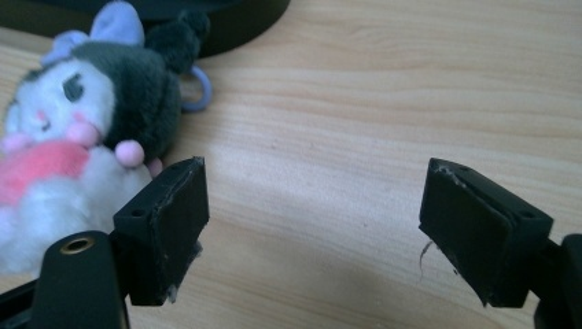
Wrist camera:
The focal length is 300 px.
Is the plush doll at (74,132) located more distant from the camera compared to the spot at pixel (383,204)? No.
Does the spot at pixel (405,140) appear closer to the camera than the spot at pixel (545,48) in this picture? Yes.
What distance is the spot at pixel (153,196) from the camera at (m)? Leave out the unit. 0.072
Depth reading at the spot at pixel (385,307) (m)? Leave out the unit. 0.122
